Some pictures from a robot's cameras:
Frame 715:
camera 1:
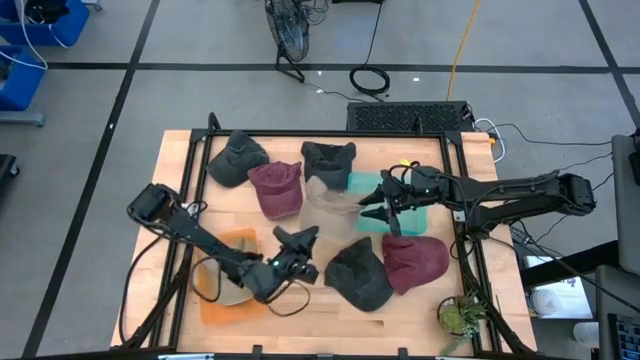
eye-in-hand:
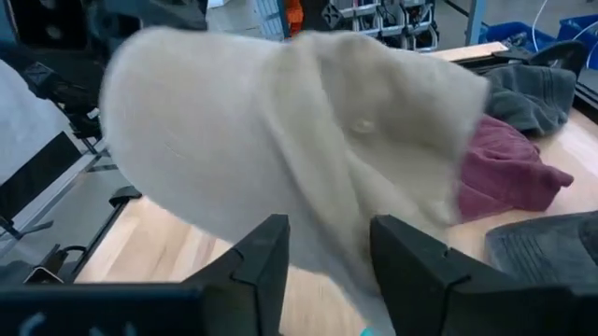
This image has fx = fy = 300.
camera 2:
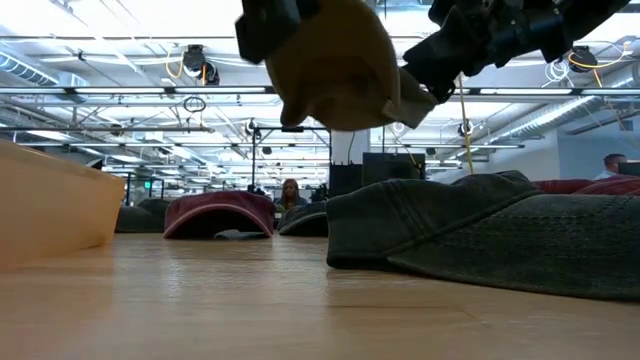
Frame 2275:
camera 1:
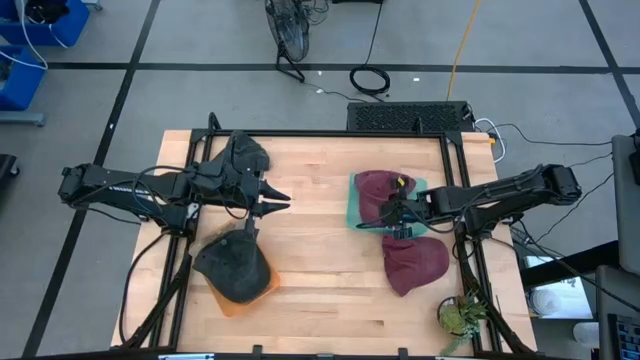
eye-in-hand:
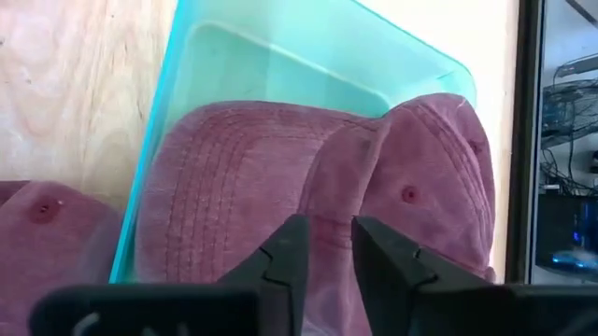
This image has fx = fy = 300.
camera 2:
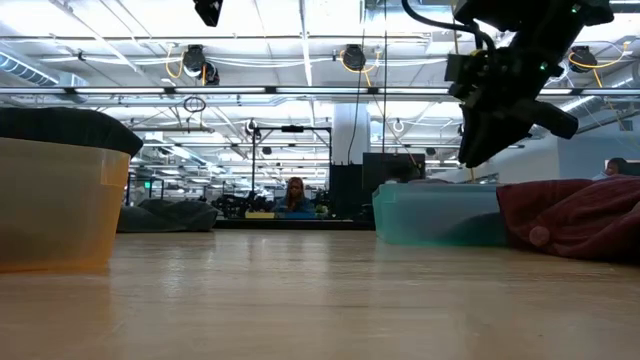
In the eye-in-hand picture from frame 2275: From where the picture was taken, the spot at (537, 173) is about 33.3 centimetres away.
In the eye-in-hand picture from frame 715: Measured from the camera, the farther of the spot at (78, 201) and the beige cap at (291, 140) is the spot at (78, 201).
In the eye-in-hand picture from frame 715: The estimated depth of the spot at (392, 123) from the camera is 12.7 centimetres.
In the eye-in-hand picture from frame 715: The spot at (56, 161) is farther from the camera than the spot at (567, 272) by 190.7 centimetres.
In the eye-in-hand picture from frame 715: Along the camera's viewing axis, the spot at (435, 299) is 6.4 centimetres out.
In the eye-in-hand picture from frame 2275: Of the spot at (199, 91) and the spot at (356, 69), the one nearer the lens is the spot at (199, 91).
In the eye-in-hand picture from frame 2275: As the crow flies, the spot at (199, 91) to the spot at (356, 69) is 12.3 centimetres.
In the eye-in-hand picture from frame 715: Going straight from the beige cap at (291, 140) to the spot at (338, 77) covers 3.5 centimetres.
